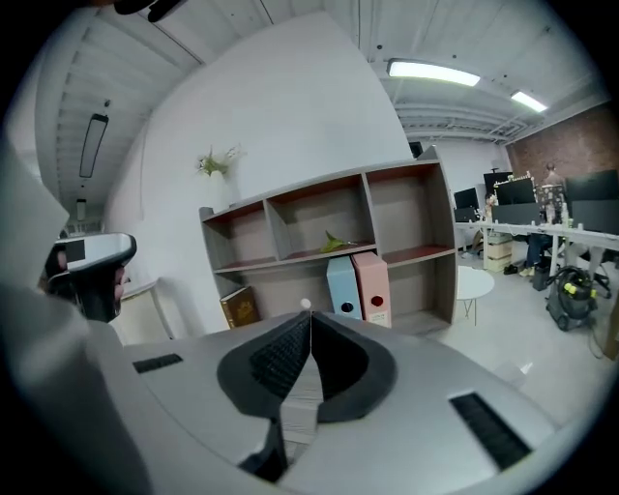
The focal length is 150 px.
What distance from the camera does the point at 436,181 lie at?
0.37 metres

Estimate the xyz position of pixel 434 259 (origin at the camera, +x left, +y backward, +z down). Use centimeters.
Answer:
(-47.7, -47.3, 6.4)

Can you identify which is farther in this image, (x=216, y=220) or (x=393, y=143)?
(x=216, y=220)

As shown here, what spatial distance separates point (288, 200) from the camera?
21.50 inches

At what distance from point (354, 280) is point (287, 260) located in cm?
23.6

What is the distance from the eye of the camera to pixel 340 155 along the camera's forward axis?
516 mm

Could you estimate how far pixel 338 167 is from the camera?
52.5cm

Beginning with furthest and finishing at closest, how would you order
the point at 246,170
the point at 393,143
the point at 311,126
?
the point at 246,170, the point at 311,126, the point at 393,143

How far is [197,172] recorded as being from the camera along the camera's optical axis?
0.66 metres

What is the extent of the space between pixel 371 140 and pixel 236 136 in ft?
2.08

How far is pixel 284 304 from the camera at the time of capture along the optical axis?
63.7 centimetres

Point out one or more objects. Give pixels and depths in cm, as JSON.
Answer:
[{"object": "green plant sprig", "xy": [334, 241], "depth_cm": 47.3}]

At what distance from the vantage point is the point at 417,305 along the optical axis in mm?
514

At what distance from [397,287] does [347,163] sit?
526mm

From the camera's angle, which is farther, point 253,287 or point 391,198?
point 253,287

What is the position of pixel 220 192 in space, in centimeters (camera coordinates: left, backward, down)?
(39.8, -54.7, -21.7)

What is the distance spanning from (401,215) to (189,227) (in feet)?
3.54

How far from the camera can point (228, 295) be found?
1.832 ft
